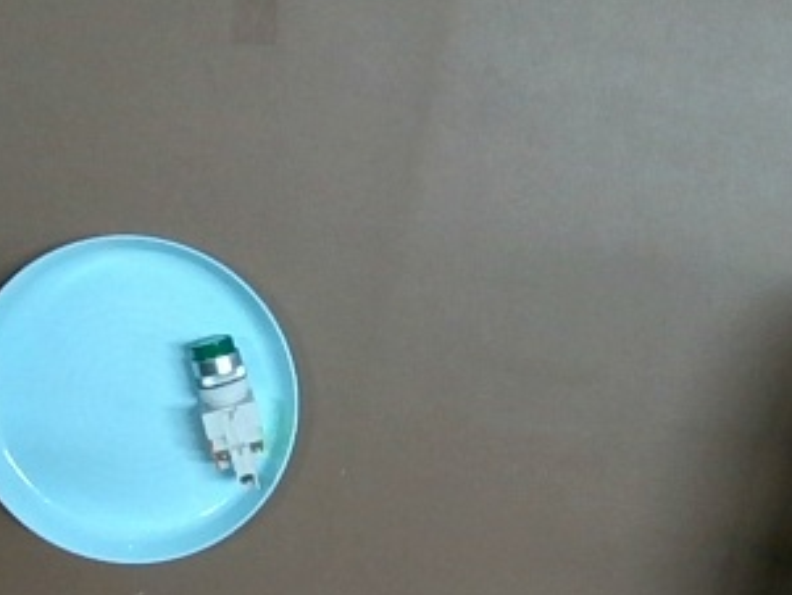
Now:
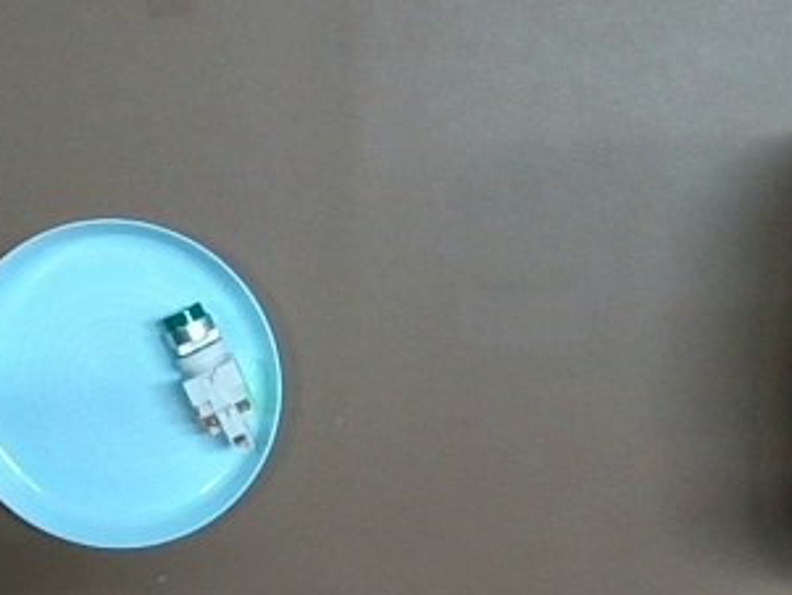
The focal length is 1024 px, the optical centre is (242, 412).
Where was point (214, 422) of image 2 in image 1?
[225, 457]
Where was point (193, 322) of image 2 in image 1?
[222, 356]
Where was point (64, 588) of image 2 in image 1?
[41, 588]
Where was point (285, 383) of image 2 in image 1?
[299, 427]
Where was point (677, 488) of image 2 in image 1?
[651, 590]
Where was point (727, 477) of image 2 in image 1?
[699, 588]
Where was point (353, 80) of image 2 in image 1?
[423, 144]
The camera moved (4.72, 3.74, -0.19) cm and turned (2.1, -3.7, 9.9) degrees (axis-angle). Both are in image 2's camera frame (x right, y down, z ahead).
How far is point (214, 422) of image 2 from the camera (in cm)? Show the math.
Match in image 1: (225, 457)
Lens distortion: small
Without the rotation = (225, 457) rotated by (-2.1, 3.7, -9.9) degrees = (302, 491)
Parallax in x = 302 - 214 = 88 px
Pixels from centre = 302 - 242 = 60 px
Depth = (focal length * move right - pixels from centre * move ahead) / parallax = (1024 * 4.72 - 60 * (-0.19)) / 88 = (4833.28 - (-11.4)) / 88 = 4844.68 / 88 = 55.1 cm
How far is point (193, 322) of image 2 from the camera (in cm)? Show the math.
Match in image 1: (222, 356)
Lens distortion: small
Without the rotation = (222, 356) rotated by (-2.1, 3.7, -9.9) degrees = (282, 392)
Parallax in x = 282 - 193 = 89 px
Pixels from centre = 282 - 242 = 40 px
Depth = (focal length * move right - pixels from centre * move ahead) / parallax = (1024 * 4.72 - 40 * (-0.19)) / 89 = (4833.28 - (-7.6)) / 89 = 4840.88 / 89 = 54.4 cm
